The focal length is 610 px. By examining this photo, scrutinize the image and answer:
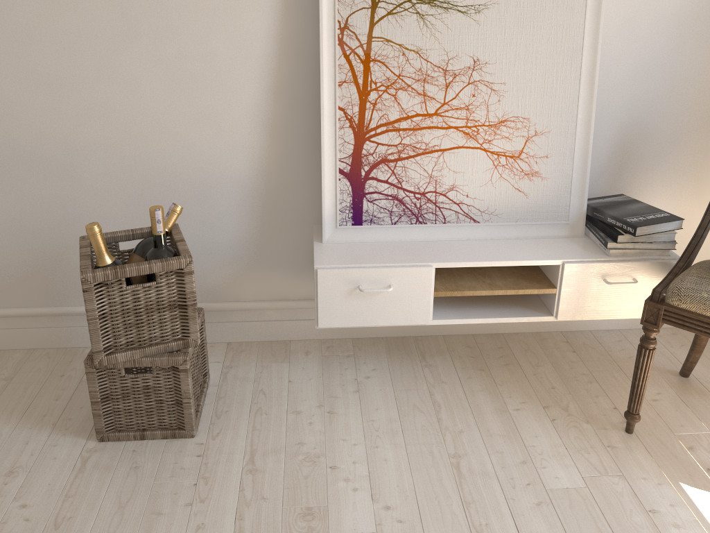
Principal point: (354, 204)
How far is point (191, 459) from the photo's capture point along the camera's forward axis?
5.45 feet

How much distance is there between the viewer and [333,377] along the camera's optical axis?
79.2 inches

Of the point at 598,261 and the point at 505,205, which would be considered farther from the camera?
the point at 505,205

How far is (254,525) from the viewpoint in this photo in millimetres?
1462

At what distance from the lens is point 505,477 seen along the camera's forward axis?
161 centimetres

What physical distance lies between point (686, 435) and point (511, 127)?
1029mm

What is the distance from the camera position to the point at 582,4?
184cm

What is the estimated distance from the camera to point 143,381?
167cm

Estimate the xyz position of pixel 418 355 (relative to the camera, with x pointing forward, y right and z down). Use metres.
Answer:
(2.14, 0.22, 0.53)

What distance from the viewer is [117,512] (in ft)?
4.90

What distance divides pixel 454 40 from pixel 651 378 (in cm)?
128

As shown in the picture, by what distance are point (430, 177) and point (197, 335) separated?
2.76 ft

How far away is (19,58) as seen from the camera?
6.04ft

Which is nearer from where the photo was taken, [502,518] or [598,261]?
[502,518]

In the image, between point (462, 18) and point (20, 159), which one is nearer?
point (462, 18)

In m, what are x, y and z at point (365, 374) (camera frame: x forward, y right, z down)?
(2.03, 0.04, 0.56)

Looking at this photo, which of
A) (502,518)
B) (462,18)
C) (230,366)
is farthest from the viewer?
(230,366)

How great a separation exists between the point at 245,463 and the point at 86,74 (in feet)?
4.05

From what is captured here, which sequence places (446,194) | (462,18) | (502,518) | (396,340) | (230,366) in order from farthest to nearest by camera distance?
(396,340) → (230,366) → (446,194) → (462,18) → (502,518)

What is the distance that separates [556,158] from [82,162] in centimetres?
151

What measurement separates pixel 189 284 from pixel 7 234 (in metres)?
0.82

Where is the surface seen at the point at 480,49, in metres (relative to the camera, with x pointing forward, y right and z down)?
(1.84, 0.38, -0.47)

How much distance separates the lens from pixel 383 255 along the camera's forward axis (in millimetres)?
1858
